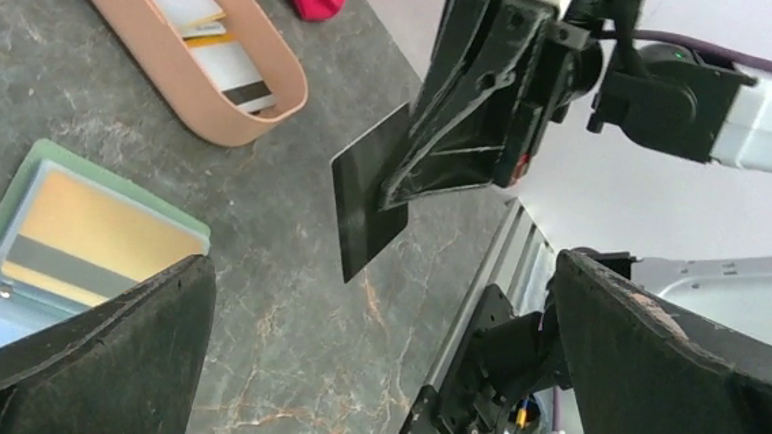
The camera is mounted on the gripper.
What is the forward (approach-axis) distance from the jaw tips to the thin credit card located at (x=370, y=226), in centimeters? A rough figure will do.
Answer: 9 cm.
